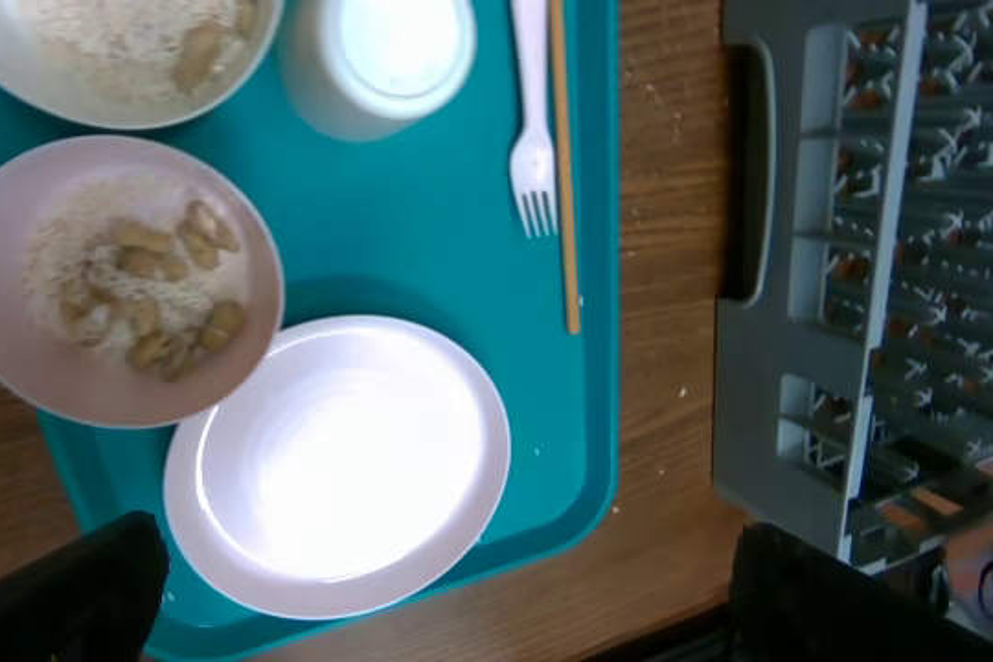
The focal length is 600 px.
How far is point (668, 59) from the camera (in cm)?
32.9
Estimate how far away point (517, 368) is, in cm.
36.0
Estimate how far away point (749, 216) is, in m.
0.366
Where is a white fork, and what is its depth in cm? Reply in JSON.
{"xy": [532, 157], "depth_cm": 31.4}
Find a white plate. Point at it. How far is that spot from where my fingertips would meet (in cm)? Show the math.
Where the fingertips would meet: at (445, 544), depth ≈ 9.5 cm
White plate: at (335, 477), depth ≈ 34.2 cm
Forward = object depth − fingertip depth = 34.2 − 9.5 = 24.7 cm
Right of the fingertips ≈ -6.5 cm
Down from the fingertips ≈ 4.9 cm
Straight-line distance = √(forward² + right² + down²) = √(24.7² + (-6.5)² + 4.9²) = 26.0 cm
